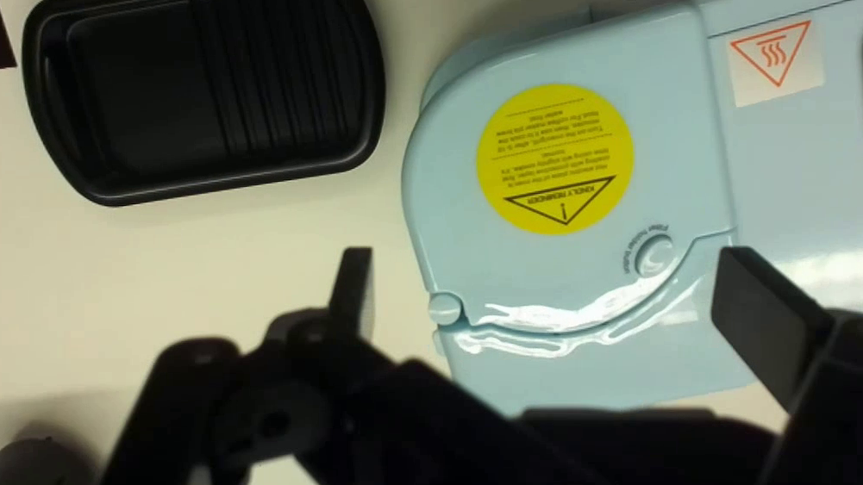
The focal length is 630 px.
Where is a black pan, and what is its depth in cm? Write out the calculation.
Location: (204, 79)
Edges: (31, 114), (380, 50)
Size in the image = sqrt((380 - 31)^2 + (114 - 50)^2) = 355 px
Real size ≈ 26.6 cm
Distance from the camera = focal length * real size / size in the image = 630 * 26.6 / 355 = 47.2 cm
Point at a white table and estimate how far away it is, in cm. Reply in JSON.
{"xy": [209, 263], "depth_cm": 52.6}
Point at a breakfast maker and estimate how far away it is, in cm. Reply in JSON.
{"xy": [687, 135], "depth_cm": 26.1}
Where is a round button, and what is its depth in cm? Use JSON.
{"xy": [655, 255], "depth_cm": 27.4}
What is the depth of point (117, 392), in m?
0.57
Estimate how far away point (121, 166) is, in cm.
50.6
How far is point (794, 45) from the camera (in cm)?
25.3
